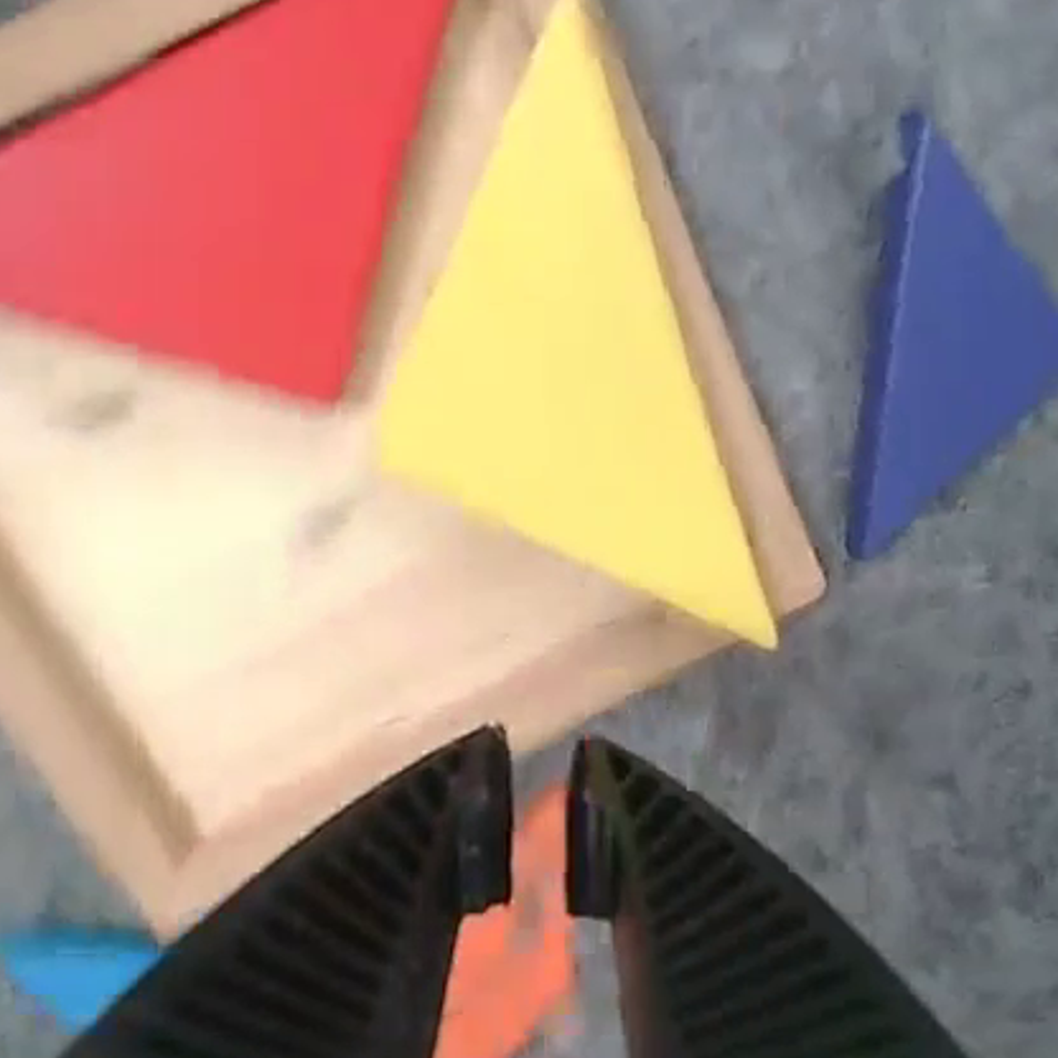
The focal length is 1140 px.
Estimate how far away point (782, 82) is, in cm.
17.3
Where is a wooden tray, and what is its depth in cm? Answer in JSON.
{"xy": [219, 626], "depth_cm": 18.0}
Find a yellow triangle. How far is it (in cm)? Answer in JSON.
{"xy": [598, 403], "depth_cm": 15.6}
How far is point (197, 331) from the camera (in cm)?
16.1
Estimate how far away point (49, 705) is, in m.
0.173
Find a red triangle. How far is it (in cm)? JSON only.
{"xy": [192, 217], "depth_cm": 15.7}
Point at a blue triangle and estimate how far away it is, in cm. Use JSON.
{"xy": [972, 344], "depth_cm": 18.0}
